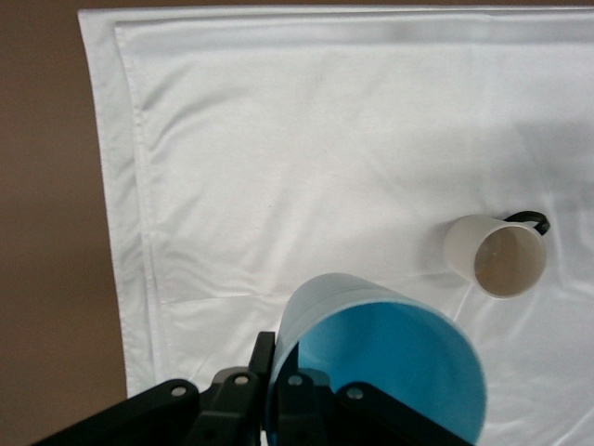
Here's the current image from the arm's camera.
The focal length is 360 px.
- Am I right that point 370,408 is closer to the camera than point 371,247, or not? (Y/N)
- Y
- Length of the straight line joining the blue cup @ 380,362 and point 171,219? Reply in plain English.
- Approximately 14.3 inches.
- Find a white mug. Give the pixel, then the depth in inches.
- 497,255, 19.5 inches
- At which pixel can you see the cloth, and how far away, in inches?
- 277,139, 18.3 inches
